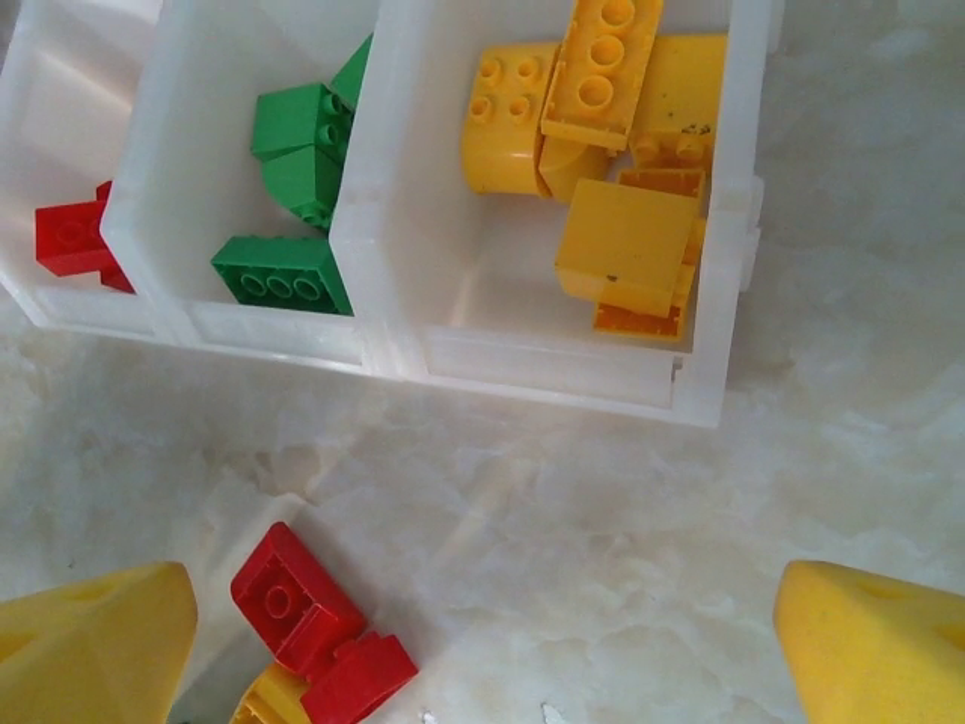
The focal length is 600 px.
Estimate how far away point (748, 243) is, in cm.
15.8
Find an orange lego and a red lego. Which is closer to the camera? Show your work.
Orange lego: pixel (608, 44), depth ≈ 21.2 cm
Red lego: pixel (290, 599), depth ≈ 24.9 cm
Compare the depths: 21.2 < 24.9
Answer: orange lego
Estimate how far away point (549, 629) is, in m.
0.23
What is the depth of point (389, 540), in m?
0.26
